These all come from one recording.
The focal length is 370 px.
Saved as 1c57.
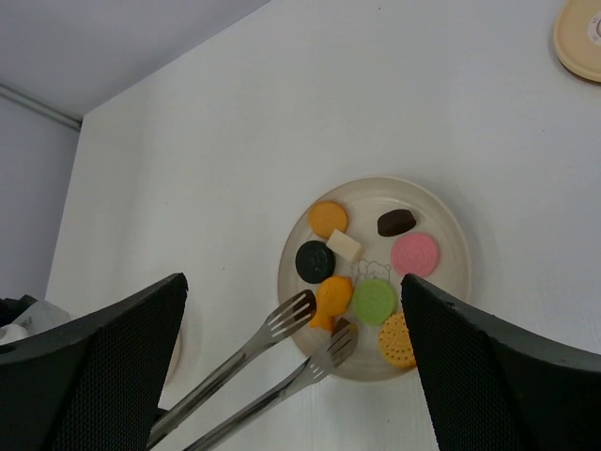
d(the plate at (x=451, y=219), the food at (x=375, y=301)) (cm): 10
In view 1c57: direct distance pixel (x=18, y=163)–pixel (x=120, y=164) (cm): 29
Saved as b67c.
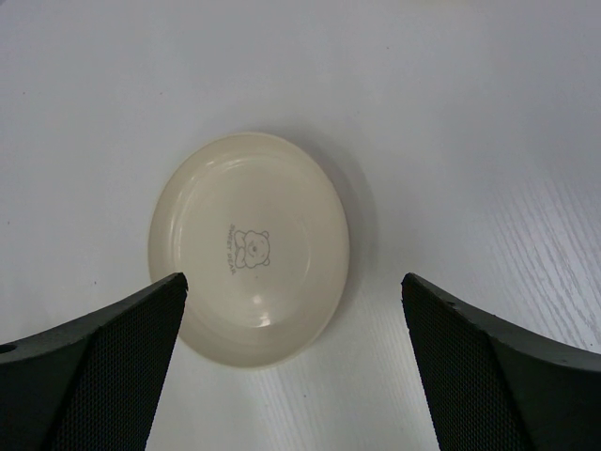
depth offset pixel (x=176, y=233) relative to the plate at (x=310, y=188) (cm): 5
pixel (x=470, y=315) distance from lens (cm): 10
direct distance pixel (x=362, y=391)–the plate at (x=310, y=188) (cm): 16
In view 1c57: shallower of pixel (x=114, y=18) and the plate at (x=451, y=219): plate at (x=451, y=219)
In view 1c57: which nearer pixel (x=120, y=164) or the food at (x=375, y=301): food at (x=375, y=301)
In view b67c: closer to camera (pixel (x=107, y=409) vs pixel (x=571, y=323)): pixel (x=107, y=409)
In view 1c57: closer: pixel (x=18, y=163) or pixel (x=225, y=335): pixel (x=225, y=335)
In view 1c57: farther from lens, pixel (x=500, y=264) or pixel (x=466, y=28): pixel (x=466, y=28)
